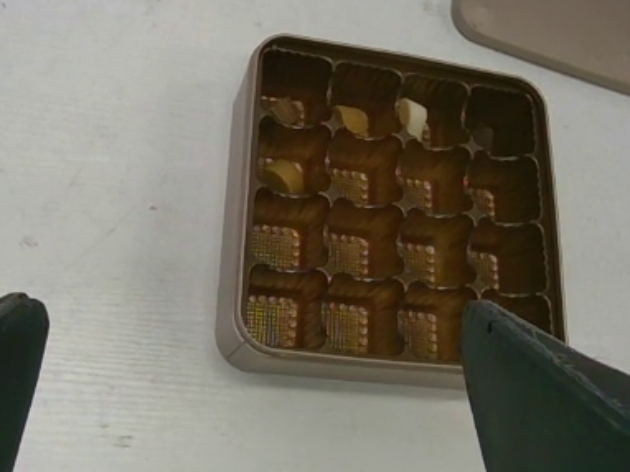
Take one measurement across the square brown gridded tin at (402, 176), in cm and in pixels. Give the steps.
Actual span ≈ 19.0 cm
Opposite edges: (385, 380), (412, 57)
Span in pixels = sqrt((412 - 385)^2 + (380 - 57)^2) = 324 px
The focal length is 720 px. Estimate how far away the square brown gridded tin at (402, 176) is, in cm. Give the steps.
Distance = focal length * actual span / span in pixels = 720 * 19.0 / 324 = 42.2 cm
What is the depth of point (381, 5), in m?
0.499
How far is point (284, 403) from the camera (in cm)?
39.7
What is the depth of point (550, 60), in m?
0.507
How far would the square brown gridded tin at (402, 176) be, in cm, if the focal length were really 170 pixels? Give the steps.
Distance = focal length * actual span / span in pixels = 170 * 19.0 / 324 = 10.0 cm
